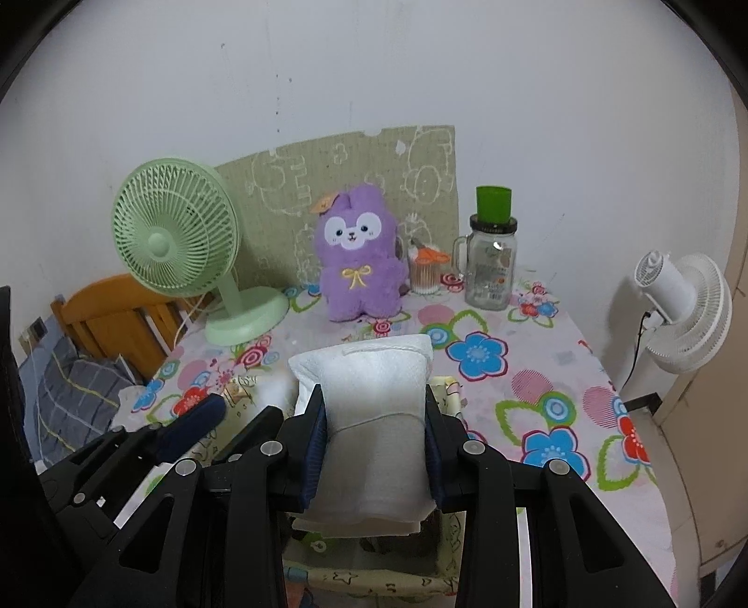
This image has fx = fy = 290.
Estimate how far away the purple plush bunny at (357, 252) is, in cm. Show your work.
Physical size ≈ 12.4 cm
Edges: (318, 257), (395, 248)
Size in pixels = √((395 - 318)² + (257 - 248)²) = 78 px
Depth = focal length × physical size / size in pixels = 290 × 12.4 / 78 = 46.1 cm
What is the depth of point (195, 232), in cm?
30.7
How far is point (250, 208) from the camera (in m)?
0.505
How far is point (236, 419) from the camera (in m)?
0.230
